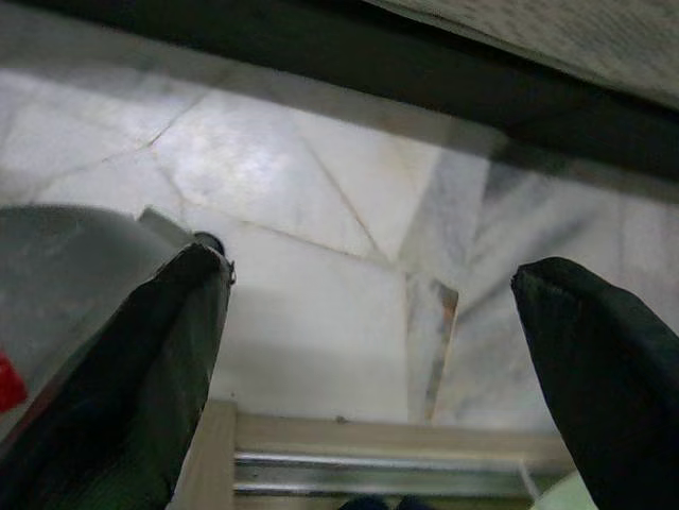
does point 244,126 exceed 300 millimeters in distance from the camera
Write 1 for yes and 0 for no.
1
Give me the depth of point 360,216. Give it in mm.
638 millimeters or so.
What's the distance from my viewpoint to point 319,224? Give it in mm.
About 627 millimeters.
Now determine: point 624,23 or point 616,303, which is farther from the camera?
I think point 624,23.
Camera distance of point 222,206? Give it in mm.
I'd say 596 millimeters.
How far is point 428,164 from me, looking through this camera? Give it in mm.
Looks like 660 millimeters.
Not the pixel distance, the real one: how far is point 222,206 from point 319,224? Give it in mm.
Looks like 139 millimeters.
